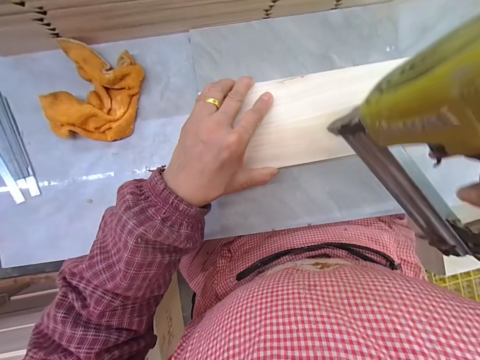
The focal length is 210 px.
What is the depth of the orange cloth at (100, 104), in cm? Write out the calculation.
Opposite edges: (39, 96), (136, 116)
True span ≈ 13.6 cm
Span in the image = √((136 - 39)² + (116 - 96)²) = 99 px
Distance = focal length × true span / span in the image = 210 × 13.6 / 99 = 28.8 cm
